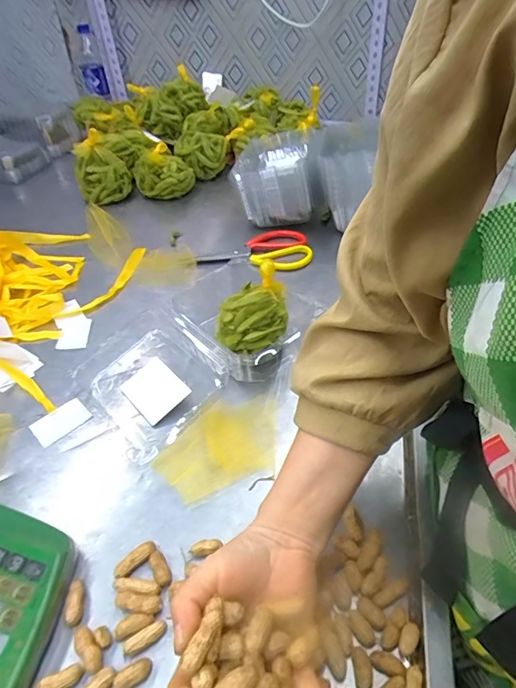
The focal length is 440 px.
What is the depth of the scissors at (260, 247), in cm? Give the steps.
Edge pixels: (194, 258), (312, 257)
True size parallel to the image plane: about 20.8 cm
Size in the image = sqrt((312 - 194)^2 + (258 - 257)^2) = 118 px
Depth = focal length * true size / size in the image = 440 * 20.8 / 118 = 77.6 cm
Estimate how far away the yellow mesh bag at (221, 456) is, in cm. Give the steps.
Edge pixels: (152, 464), (275, 409)
True size parallel to the image plane: about 15.4 cm
Size in the image = sqrt((275 - 152)^2 + (464 - 409)^2) = 135 px
Depth = focal length * true size / size in the image = 440 * 15.4 / 135 = 50.2 cm
